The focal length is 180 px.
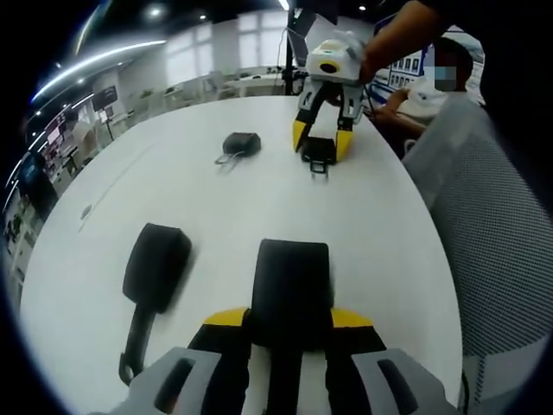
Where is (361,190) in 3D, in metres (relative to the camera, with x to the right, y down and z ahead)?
(0.095, -0.040, 0.209)

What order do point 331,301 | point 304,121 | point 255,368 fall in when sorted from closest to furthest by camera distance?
point 255,368 < point 331,301 < point 304,121

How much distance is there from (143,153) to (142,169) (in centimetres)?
9.9

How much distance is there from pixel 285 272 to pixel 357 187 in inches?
6.18

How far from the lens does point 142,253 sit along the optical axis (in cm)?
11.9

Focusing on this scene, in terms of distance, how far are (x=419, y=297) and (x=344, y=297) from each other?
0.074 meters

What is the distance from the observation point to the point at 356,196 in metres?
0.201

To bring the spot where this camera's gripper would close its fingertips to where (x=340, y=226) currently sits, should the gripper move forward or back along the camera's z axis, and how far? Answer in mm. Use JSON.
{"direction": "forward", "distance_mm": 56}

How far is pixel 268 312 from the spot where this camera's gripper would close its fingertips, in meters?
0.024

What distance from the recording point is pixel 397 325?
108 mm

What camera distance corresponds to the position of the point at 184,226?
171 millimetres

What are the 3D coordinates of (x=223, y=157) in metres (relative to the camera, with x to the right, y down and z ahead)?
(-0.092, -0.100, 0.258)

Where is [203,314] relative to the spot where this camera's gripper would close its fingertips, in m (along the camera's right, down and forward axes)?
(-0.064, 0.009, 0.001)

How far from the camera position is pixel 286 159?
0.251 metres

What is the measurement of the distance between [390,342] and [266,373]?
0.092 m

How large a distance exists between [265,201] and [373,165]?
18.1 cm

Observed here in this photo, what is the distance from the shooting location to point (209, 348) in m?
0.062

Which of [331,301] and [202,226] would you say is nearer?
[331,301]

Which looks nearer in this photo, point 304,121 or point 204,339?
point 204,339

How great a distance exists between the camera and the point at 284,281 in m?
0.105

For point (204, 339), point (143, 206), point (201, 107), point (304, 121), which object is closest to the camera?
point (204, 339)

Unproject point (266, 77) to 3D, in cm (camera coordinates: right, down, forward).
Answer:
(-21.3, -181.0, 174.1)

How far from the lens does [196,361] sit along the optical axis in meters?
0.051

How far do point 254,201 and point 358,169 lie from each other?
6.11 inches

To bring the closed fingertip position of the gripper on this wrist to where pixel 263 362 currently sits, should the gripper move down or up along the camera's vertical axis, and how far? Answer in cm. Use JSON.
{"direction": "down", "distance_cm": 3.2}

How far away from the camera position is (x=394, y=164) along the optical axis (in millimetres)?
259

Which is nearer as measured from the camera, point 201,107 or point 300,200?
point 300,200
